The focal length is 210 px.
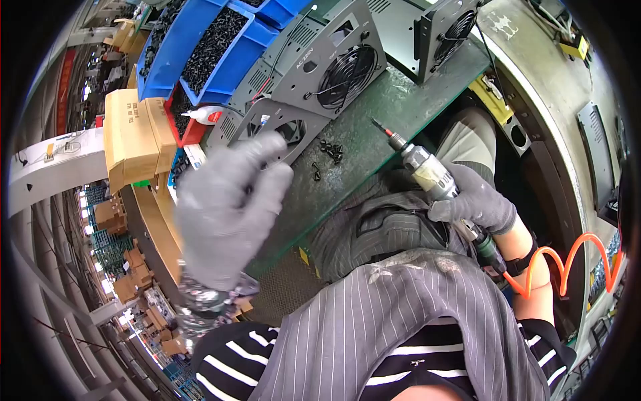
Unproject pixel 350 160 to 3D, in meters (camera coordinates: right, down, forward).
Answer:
(0.041, -0.068, 0.293)

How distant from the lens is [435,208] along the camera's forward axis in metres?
0.21

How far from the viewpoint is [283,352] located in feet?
0.53

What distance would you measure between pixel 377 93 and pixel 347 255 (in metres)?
0.29

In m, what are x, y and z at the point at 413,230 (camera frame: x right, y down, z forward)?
(0.157, 0.042, 0.329)

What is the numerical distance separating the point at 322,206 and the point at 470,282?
246 millimetres

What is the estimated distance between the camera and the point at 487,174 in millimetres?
333

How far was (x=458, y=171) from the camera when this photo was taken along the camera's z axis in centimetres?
21.9

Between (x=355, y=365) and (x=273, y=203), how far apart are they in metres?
0.17

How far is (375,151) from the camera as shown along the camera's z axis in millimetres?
275

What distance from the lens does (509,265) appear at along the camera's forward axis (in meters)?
0.20

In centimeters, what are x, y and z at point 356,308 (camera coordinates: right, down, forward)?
(3.8, 11.3, 20.8)

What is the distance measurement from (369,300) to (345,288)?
0.03m

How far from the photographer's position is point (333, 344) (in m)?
0.17

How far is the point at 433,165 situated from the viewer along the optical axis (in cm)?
22.4

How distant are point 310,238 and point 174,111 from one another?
49.6 cm

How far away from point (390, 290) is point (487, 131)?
1.381 feet

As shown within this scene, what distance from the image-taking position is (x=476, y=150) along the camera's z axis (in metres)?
0.34
